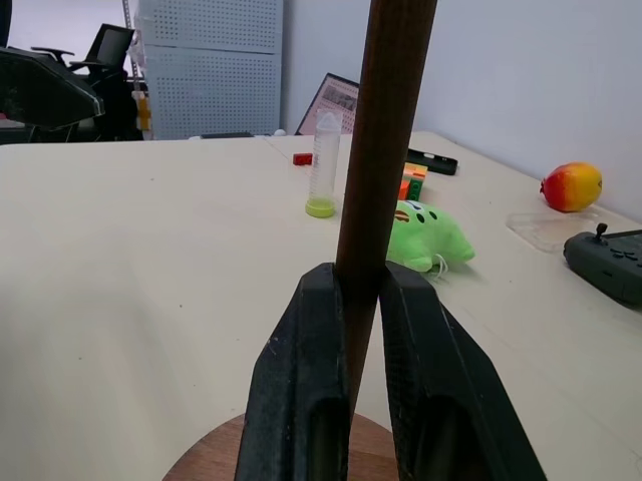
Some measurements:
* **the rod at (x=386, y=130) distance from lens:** 7.7 centimeters
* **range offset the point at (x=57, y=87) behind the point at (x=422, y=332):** 8.3 centimeters
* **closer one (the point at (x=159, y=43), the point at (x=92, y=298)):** the point at (x=92, y=298)
